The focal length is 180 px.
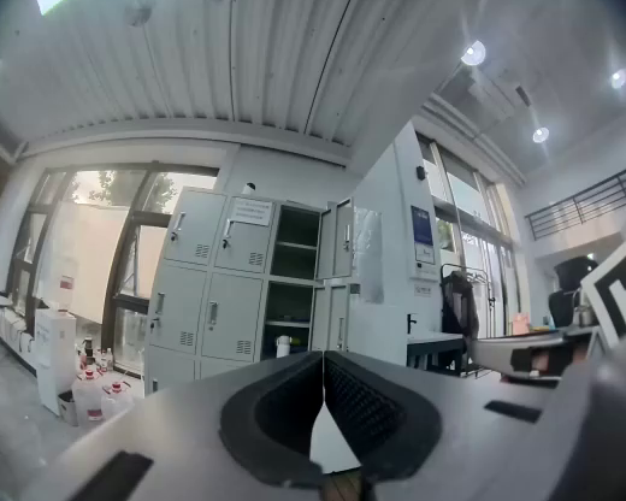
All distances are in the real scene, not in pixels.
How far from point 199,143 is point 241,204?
118.4 centimetres

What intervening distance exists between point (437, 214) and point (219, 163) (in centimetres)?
308.5

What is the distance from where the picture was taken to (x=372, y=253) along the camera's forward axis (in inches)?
46.55

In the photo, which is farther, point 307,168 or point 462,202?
point 462,202

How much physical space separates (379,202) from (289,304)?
1371 millimetres

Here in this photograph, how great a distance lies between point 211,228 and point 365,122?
62.42 inches

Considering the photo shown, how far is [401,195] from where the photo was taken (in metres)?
1.954

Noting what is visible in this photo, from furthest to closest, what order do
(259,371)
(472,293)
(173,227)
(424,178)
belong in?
1. (424,178)
2. (472,293)
3. (173,227)
4. (259,371)

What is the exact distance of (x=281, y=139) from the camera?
161.2 cm

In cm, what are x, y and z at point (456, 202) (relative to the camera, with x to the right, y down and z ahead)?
(257.6, -89.0, 270.4)

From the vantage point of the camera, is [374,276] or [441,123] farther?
[441,123]

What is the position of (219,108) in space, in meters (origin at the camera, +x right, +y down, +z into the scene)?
(-0.920, -1.399, 1.438)

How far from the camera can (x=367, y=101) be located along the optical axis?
1.307m

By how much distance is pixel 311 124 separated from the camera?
5.222ft

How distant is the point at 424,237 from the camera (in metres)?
1.848

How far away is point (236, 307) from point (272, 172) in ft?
4.164

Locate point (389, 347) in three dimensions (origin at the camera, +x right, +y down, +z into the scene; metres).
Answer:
(0.432, 0.549, 0.899)

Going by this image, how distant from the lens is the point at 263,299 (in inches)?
34.59

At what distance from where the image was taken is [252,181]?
60.50 inches

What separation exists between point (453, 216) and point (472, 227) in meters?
0.638

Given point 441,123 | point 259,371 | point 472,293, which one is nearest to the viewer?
point 259,371

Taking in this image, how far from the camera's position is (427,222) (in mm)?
1938
